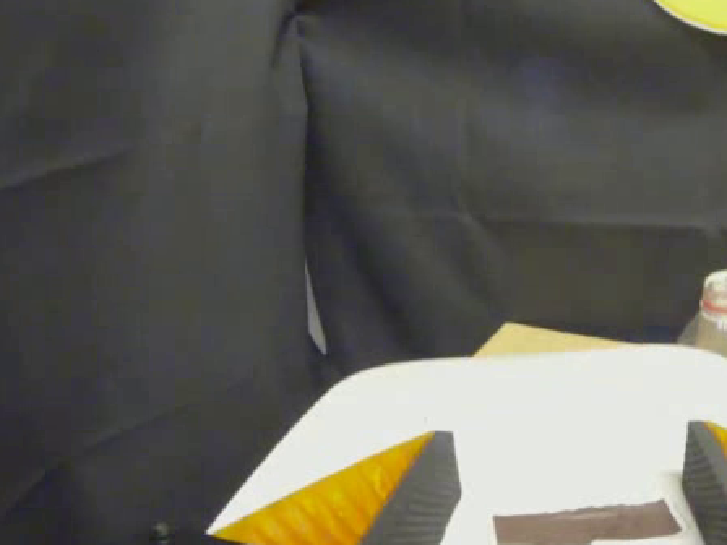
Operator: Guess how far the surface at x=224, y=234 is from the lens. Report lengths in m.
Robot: About 0.780 m
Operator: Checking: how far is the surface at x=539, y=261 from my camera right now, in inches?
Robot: About 28.2 in
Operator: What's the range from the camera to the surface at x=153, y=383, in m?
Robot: About 0.718 m
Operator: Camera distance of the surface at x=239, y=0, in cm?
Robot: About 70.0 cm
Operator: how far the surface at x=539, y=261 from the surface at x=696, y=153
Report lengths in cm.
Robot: About 28.8 cm
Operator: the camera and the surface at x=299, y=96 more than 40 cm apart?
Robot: Yes
